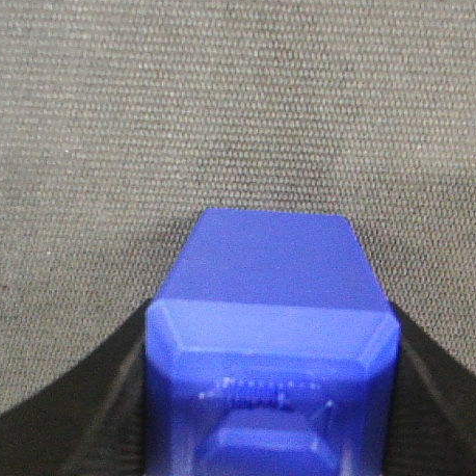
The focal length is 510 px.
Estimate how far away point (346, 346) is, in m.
0.086
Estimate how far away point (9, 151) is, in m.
0.160
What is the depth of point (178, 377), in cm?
8.5
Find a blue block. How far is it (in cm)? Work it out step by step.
Pixel: (273, 325)
Endpoints: (146, 342), (398, 342)
Size in the image = 398 - 146 = 252 px
Real size ≈ 4.3 cm
Depth = focal length · real size / size in the image = 510 · 4.3 / 252 = 8.7 cm
